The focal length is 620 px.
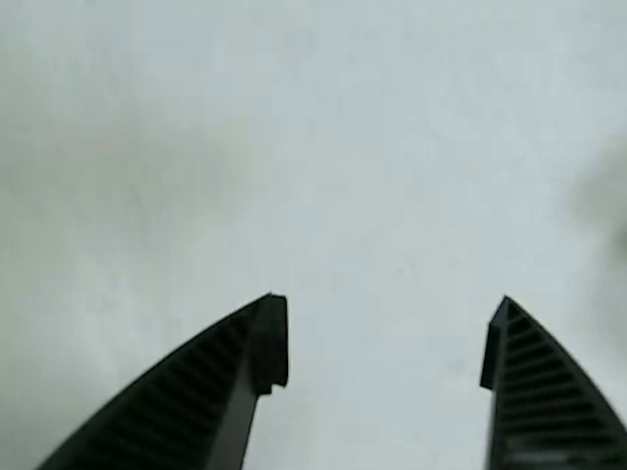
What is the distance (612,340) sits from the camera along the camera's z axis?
0.21 meters

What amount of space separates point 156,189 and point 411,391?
0.12 meters

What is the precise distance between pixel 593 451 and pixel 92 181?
0.18 metres

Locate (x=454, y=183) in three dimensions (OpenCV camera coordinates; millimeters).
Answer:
(47, -17, 208)

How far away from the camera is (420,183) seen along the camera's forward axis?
209mm

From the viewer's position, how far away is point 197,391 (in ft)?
0.33

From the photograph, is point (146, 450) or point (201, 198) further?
point (201, 198)

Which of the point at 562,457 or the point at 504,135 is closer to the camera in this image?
the point at 562,457

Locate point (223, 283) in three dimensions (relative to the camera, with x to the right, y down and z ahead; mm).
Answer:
(-32, 17, 219)

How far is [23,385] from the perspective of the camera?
23.2cm

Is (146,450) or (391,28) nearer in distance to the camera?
(146,450)

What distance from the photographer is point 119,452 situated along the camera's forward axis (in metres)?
0.09

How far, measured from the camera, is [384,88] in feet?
0.67

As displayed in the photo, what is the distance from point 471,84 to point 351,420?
12.4cm

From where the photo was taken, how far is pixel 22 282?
22.5cm

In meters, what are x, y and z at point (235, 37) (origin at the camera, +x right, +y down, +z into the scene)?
(-0.026, -0.066, 0.206)

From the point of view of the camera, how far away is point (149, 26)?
208mm

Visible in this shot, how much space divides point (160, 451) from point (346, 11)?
0.516 ft

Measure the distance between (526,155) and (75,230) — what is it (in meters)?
0.16

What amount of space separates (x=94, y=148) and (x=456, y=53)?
12.7 centimetres

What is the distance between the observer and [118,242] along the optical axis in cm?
22.0
